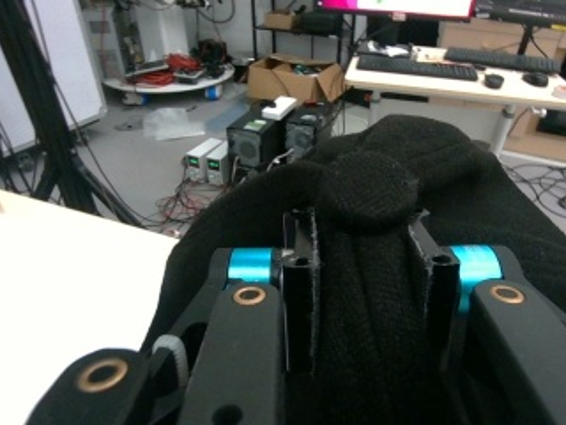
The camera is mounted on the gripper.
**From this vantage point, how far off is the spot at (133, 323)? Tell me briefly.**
The spot at (133, 323) appears at a camera distance of 485mm.

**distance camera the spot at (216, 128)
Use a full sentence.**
The spot at (216, 128) has a depth from the camera of 2481mm.

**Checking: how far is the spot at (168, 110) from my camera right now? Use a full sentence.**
The distance from the camera to the spot at (168, 110) is 2632mm.

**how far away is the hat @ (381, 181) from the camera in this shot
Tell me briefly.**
The distance from the camera to the hat @ (381, 181) is 106mm.

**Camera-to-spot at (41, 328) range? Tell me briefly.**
The camera is separated from the spot at (41, 328) by 483mm.

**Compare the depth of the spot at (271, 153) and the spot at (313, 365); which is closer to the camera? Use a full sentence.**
Between the spot at (313, 365) and the spot at (271, 153), the nearer to the camera turns out to be the spot at (313, 365).

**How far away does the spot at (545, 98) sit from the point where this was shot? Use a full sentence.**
Along the camera's viewing axis, the spot at (545, 98) is 1196mm out.

